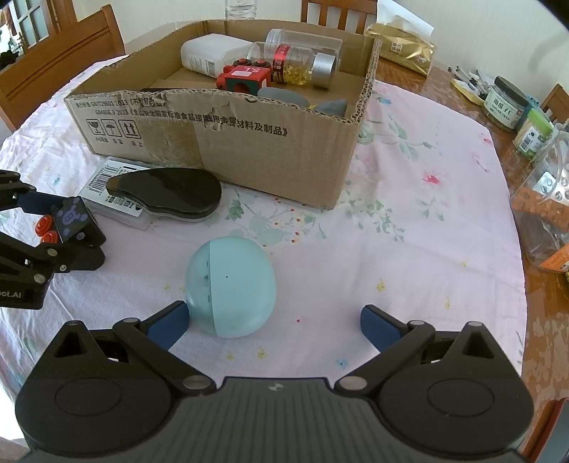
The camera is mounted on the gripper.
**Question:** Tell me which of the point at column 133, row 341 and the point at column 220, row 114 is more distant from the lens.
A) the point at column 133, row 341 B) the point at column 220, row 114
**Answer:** B)

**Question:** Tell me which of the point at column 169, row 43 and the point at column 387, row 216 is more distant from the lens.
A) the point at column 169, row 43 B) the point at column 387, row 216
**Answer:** A)

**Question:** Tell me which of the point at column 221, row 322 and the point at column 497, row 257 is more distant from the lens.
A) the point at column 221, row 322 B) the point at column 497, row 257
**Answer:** B)

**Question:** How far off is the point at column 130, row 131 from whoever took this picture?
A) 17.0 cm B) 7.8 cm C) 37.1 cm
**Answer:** A)

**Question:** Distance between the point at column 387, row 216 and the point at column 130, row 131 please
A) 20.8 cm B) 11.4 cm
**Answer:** A)

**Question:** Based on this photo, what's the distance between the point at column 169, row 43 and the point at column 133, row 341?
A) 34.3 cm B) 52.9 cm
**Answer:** A)

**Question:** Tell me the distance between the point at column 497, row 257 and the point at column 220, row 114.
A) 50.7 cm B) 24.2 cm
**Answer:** B)

